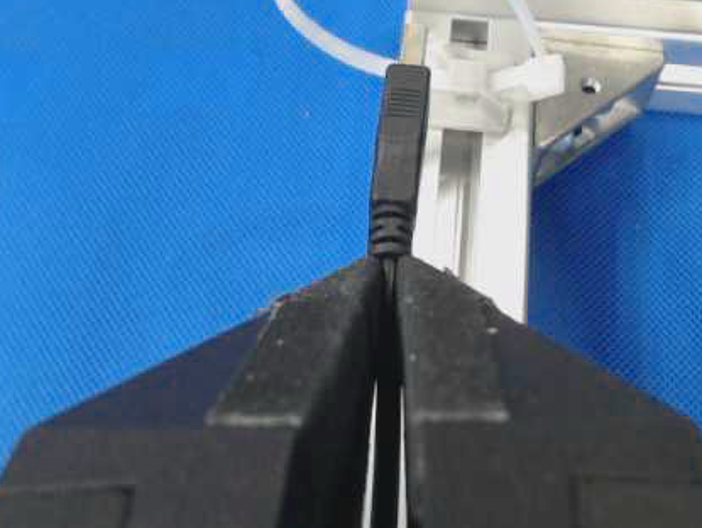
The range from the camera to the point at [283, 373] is 0.099 meters.
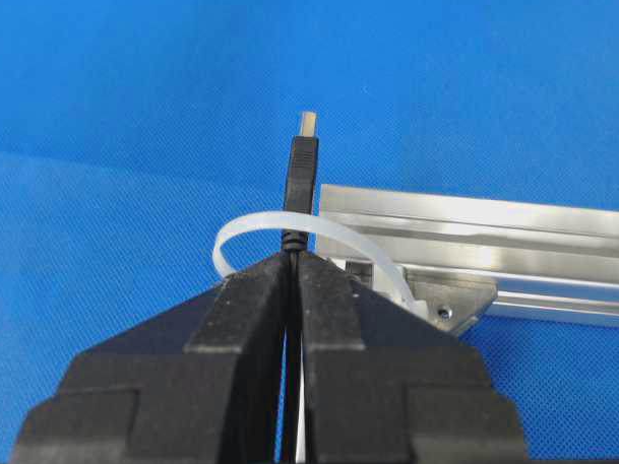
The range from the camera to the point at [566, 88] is 0.285 meters.
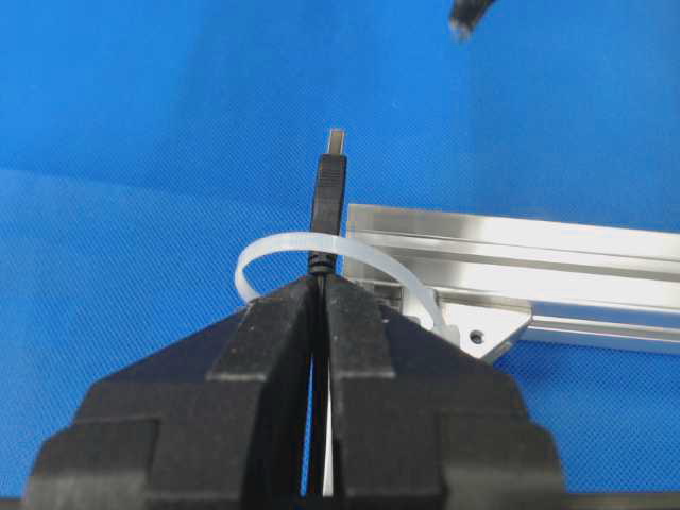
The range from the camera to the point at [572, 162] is 0.267 meters.
